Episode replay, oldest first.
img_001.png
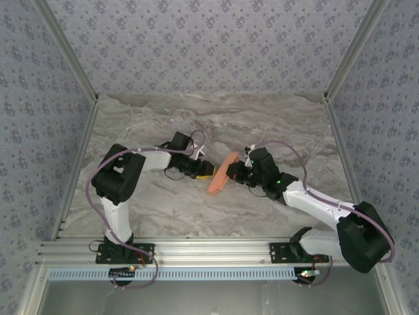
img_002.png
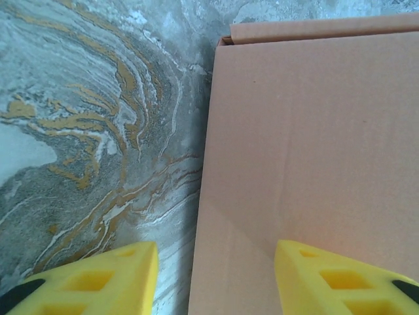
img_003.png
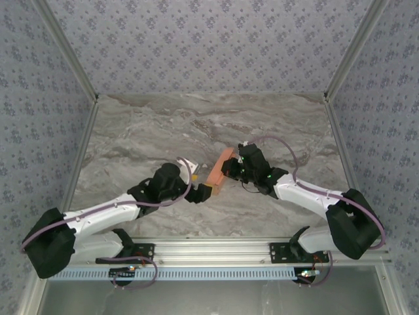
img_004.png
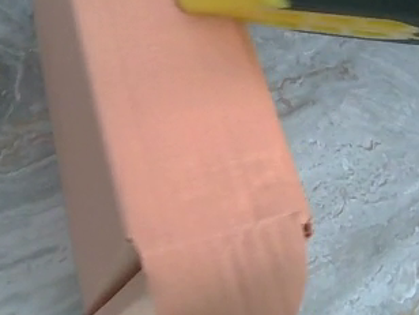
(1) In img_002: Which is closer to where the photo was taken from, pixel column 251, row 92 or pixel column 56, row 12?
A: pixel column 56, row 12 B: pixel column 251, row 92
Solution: A
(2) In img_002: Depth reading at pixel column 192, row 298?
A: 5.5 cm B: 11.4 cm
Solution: B
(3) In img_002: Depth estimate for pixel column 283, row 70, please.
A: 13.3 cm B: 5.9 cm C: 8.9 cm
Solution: C
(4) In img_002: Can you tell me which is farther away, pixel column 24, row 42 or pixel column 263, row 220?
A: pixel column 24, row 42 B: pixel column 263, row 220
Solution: B
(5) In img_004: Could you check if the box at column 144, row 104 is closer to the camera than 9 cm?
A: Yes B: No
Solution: B
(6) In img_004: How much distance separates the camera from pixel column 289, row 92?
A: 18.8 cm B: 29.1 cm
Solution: B
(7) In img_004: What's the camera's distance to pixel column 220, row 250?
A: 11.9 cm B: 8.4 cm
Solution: A
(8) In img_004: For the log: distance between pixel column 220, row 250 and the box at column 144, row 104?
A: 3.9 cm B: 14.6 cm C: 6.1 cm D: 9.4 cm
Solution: A
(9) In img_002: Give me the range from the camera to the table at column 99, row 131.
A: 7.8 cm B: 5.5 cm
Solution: A
